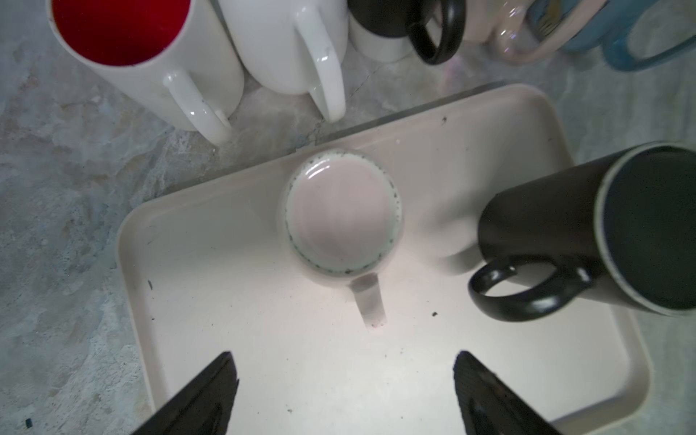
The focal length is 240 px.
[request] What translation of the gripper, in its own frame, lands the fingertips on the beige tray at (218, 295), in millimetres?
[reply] 100mm to the left / 51mm down / 95mm forward.
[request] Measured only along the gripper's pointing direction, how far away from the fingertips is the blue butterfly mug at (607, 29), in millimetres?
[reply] 177mm.
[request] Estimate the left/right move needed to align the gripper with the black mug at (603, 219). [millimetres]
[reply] 123mm to the right.
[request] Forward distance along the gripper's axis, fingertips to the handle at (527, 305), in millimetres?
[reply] 37mm.
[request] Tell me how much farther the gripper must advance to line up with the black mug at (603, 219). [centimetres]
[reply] 4.0cm.
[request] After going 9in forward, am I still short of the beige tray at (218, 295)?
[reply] No.
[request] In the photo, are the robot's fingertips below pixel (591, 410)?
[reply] No.
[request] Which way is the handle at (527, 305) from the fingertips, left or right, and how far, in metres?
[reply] 0.102m to the right.
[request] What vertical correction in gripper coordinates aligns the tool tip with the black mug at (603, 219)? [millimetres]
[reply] 38mm up.
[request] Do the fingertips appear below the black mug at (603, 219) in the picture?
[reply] Yes.
